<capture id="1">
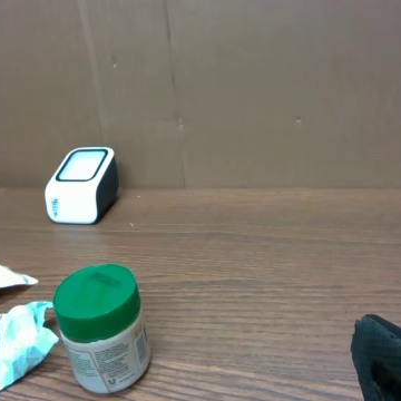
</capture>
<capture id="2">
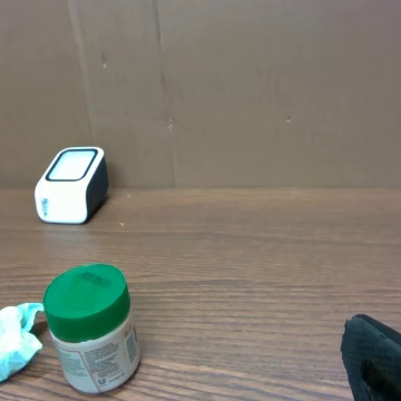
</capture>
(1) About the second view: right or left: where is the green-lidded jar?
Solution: Left
